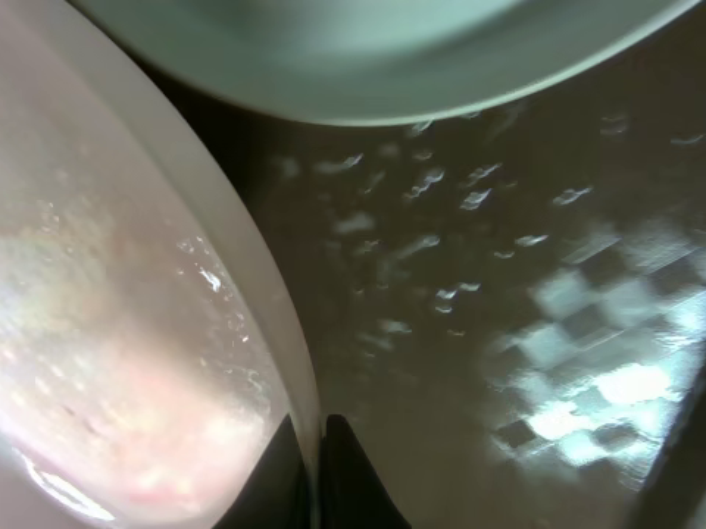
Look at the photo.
pixel (403, 331) camera distance: 0.15 metres
pixel (405, 403) compared to pixel (614, 187), nearer: Pixel (614, 187)
farther item, pixel (422, 472) vs pixel (359, 284): Pixel (422, 472)
sensor-to-pixel (656, 294) distance: 0.14 metres
d(pixel (422, 472), pixel (614, 187)): 0.11 metres
estimated 3D distance, pixel (405, 403) to pixel (609, 425): 0.06 metres
